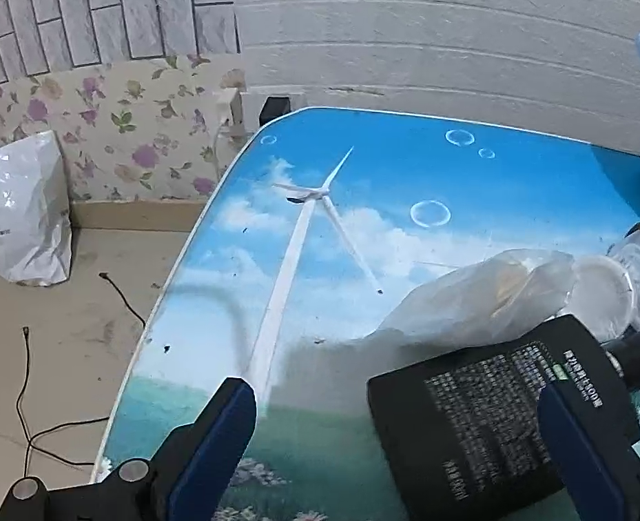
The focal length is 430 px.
Distance of the spot at (279, 238) from the lens?
Answer: 21.3 cm
Using depth, how far is the spot at (74, 115) from the spot at (151, 441)?
Answer: 87.0 cm
What's the distance from my viewpoint to the spot at (637, 306)?
Answer: 13.8 cm
am i right that the spot at (257, 136) is further from camera than the spot at (563, 105)
Answer: nope
